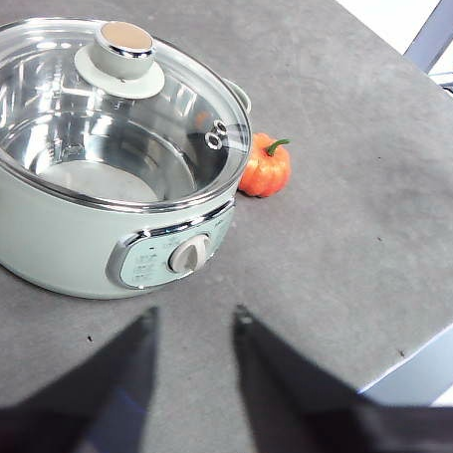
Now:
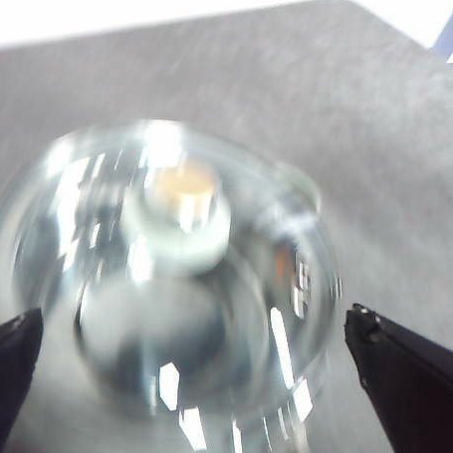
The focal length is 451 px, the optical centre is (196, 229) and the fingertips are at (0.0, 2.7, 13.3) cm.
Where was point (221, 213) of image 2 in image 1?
[154, 71]
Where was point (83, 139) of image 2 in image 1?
[50, 20]
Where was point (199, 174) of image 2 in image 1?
[139, 33]
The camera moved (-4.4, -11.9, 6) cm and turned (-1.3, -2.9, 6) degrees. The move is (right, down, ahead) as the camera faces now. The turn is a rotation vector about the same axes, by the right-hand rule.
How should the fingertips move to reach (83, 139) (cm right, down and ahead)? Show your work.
Match in image 1: (50, 20)
Lens distortion: small
With the camera's turn undone = (50, 20) rotated by (1.3, 2.9, -6) degrees = (52, 26)
Disparity in y = 26 - 139 = -113 px
Pixels from centre = 26 - 229 = -203 px
Depth = (focal length × move down - pixels from centre × move ahead) / disparity = (451 × (-11.9) - (-203) × 6) / (-113) = (-5366.9 - (-1218)) / (-113) = -4148.9 / (-113) = 36.7 cm
Right of the camera = (x - centre x) × depth / focal length = (83 - 196) × 36.7 / 451 = -9.2 cm
Down from the camera = (y - centre y) × depth / focal length = (139 - 229) × 36.7 / 451 = -7.3 cm
From the fingertips = (right, down, depth) - fingertips = (-9.2, -7.3, 36.7) - (0.0, 2.7, 13.3) = (-9.2, -10.0, 23.4) cm
Between the fingers? no
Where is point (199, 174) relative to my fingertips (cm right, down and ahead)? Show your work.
Match in image 1: (139, 33)
Lens distortion: small
With the camera's turn undone = (139, 33) rotated by (1.3, 2.9, -6) degrees = (141, 28)
Disparity in y = 28 - 174 = -146 px
Pixels from centre = 28 - 229 = -201 px
Depth = (focal length × move down - pixels from centre × move ahead) / disparity = (451 × (-11.9) - (-201) × 6) / (-146) = (-5366.9 - (-1206)) / (-146) = -4160.9 / (-146) = 28.5 cm
Right of the camera = (x - centre x) × depth / focal length = (199 - 196) × 28.5 / 451 = 0.2 cm
Down from the camera = (y - centre y) × depth / focal length = (174 - 229) × 28.5 / 451 = -3.5 cm
From the fingertips = (right, down, depth) - fingertips = (0.2, -3.5, 28.5) - (0.0, 2.7, 13.3) = (0.2, -6.2, 15.2) cm
Between the fingers? no
